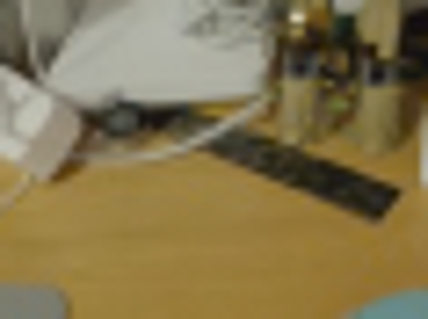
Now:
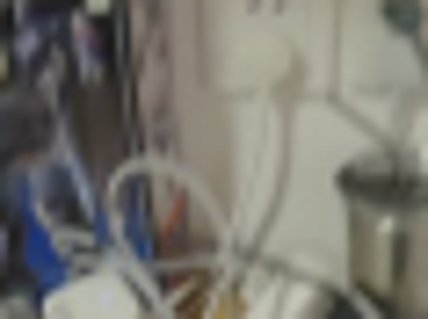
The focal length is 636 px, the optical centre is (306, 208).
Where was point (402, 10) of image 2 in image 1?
out of view
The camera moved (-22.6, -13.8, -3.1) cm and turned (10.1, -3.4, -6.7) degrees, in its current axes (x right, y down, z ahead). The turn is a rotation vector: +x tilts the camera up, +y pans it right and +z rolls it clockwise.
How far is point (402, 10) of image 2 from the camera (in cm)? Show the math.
Match in image 1: out of view, so can't triangulate
Depth ≈ 39.1 cm
